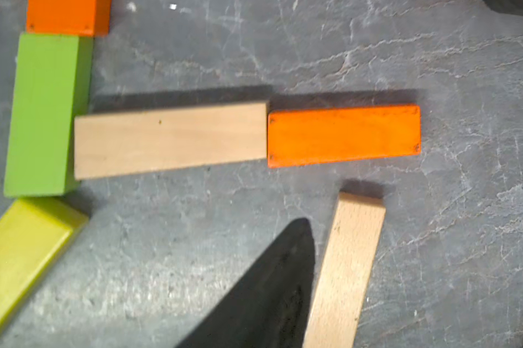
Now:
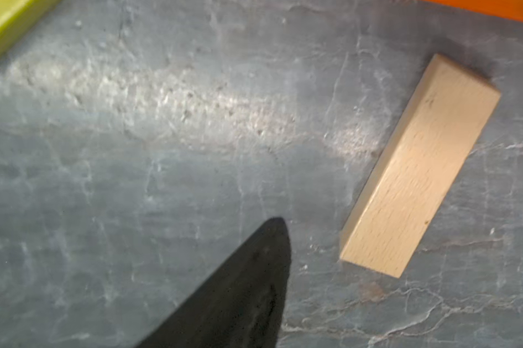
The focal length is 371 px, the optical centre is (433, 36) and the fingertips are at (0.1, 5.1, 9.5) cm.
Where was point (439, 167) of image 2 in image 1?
[355, 274]
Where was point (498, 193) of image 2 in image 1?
[411, 280]
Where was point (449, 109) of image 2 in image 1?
[352, 230]
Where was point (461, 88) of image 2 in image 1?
[357, 212]
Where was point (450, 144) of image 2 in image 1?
[358, 255]
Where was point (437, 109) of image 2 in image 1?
[343, 232]
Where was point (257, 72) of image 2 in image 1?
[217, 243]
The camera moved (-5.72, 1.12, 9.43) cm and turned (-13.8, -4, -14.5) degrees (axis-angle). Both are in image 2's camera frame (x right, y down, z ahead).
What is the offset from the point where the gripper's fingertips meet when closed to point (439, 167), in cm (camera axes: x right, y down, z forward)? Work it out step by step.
Match in image 1: (355, 274)
Lens distortion: small
Without the rotation = (355, 274) rotated by (13.8, 4, 14.5) degrees = (349, 141)
Disparity in x = 349 - 439 = -90 px
Pixels from centre = 349 - 433 = -84 px
Depth = (focal length * move right - pixels from centre * move ahead) / disparity = (371 * (-5.72) - (-84) * 9.43) / (-90) = (-2122.12 - (-792.12)) / (-90) = -1330 / (-90) = 14.8 cm
Right of the camera ~ 0.2 cm
Down from the camera ~ 4.9 cm
From the fingertips = (right, down, depth) - fingertips = (0.2, 4.9, 14.8) - (0.1, 5.1, 9.5) = (0.1, -0.2, 5.3) cm
Is that point where the fingertips would close? no
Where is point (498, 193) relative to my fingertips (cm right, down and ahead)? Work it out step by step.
Match in image 1: (411, 280)
Lens distortion: small
Without the rotation = (411, 280) rotated by (13.8, 4, 14.5) degrees = (395, 159)
Disparity in x = 395 - 498 = -103 px
Pixels from centre = 395 - 433 = -38 px
Depth = (focal length * move right - pixels from centre * move ahead) / disparity = (371 * (-5.72) - (-38) * 9.43) / (-103) = (-2122.12 - (-358.34)) / (-103) = -1763.78 / (-103) = 17.1 cm
Right of the camera ~ 3.0 cm
Down from the camera ~ 6.7 cm
From the fingertips = (right, down, depth) - fingertips = (3.0, 6.7, 17.1) - (0.1, 5.1, 9.5) = (2.9, 1.6, 7.6) cm
Is that point where the fingertips would close? no
